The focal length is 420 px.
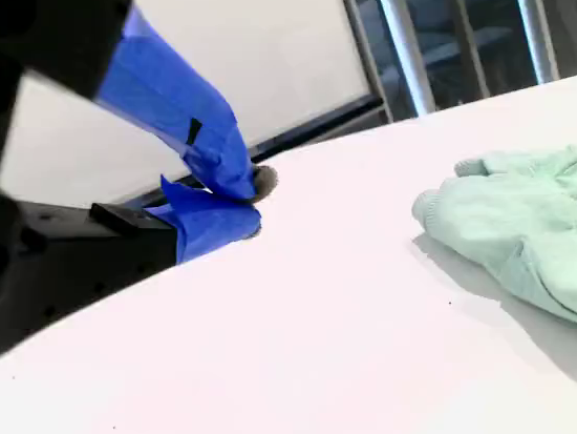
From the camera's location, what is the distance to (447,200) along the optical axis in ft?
0.703

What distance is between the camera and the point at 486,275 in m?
0.188

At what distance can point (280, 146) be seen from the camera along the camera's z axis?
0.549m

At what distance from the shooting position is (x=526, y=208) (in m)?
0.186

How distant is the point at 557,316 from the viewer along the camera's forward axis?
0.153m
